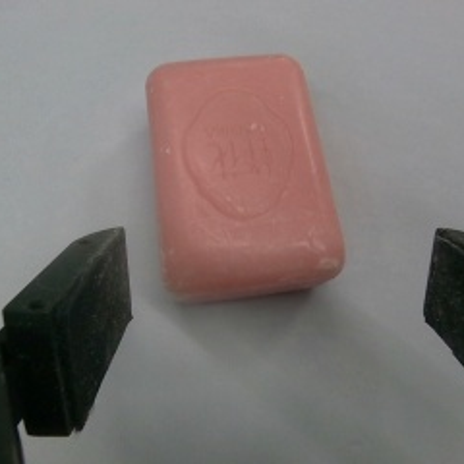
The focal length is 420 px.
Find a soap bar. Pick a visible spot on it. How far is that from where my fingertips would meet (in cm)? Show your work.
Where the fingertips would meet: at (278, 256), depth: about 11.2 cm
Soap bar: at (242, 174), depth: about 11.9 cm
Forward = object depth - fingertip depth = 11.9 - 11.2 = 0.7 cm
Right of the fingertips: about -0.9 cm
Down from the fingertips: about -2.3 cm
Straight-line distance = sqrt(forward^2 + right^2 + down^2) = sqrt(0.7^2 + (-0.9)^2 + (-2.3)^2) = 2.6 cm
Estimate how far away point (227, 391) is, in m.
0.126
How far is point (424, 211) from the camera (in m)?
0.147
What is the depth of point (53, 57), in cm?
16.8
